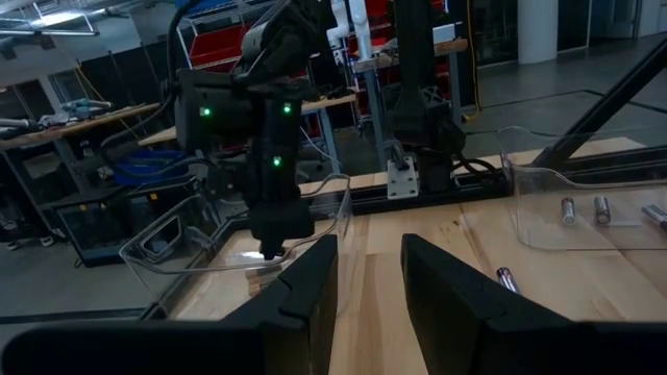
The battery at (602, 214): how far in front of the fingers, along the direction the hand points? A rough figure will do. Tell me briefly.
Approximately 0.28 m.

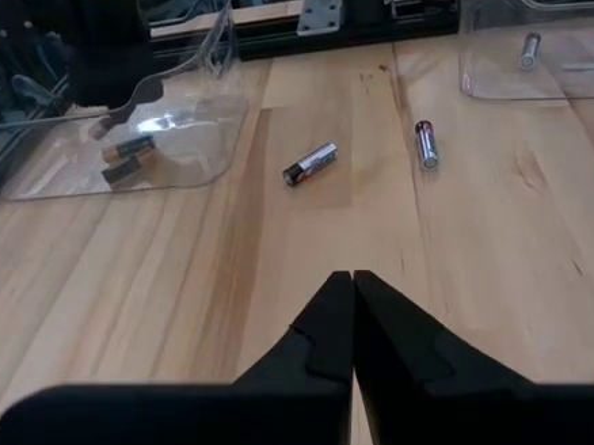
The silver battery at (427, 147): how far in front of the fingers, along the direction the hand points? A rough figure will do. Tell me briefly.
Approximately 0.24 m.

